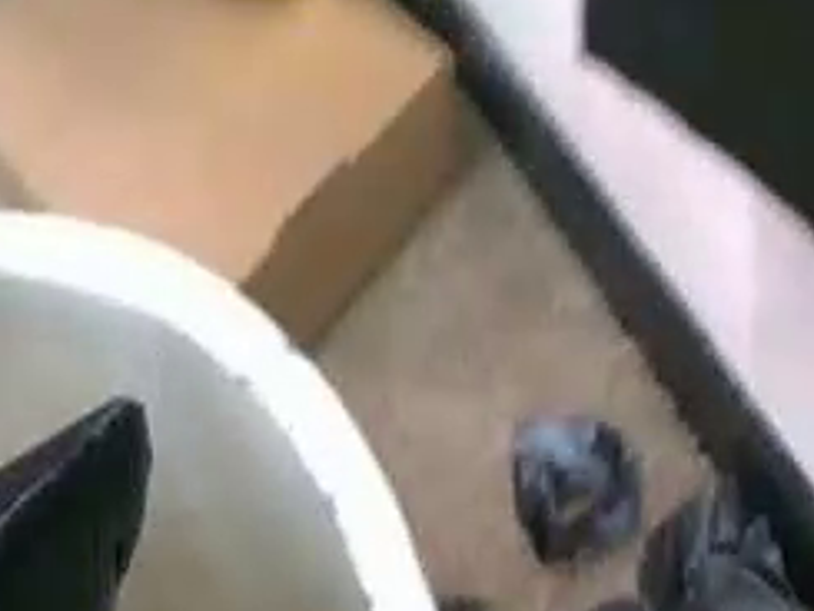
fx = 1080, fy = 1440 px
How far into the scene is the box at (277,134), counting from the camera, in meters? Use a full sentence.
The range from the camera to the box at (277,134) is 0.558 m.
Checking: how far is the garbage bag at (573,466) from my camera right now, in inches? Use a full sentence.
From the viewpoint of this photo, the garbage bag at (573,466) is 20.5 in away.
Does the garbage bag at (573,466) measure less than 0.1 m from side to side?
Yes
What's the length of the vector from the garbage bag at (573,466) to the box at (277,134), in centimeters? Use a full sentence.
From the garbage bag at (573,466) to the box at (277,134) it is 20.0 cm.
